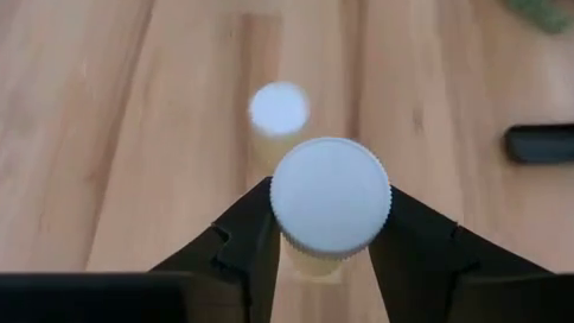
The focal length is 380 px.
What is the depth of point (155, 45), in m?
0.260
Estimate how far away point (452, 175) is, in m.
0.230
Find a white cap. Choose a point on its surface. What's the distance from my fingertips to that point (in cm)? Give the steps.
Where the fingertips would meet: pixel (329, 191), depth ≈ 10.9 cm
White cap: pixel (331, 198), depth ≈ 8.3 cm
Ahead = object depth - fingertip depth = 8.3 - 10.9 = -2.6 cm
Right of the fingertips ≈ -0.2 cm
Down from the fingertips ≈ -0.3 cm
Straight-line distance = √(ahead² + right² + down²) = √((-2.6)² + (-0.2)² + (-0.3)²) = 2.6 cm
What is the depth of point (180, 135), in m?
0.234
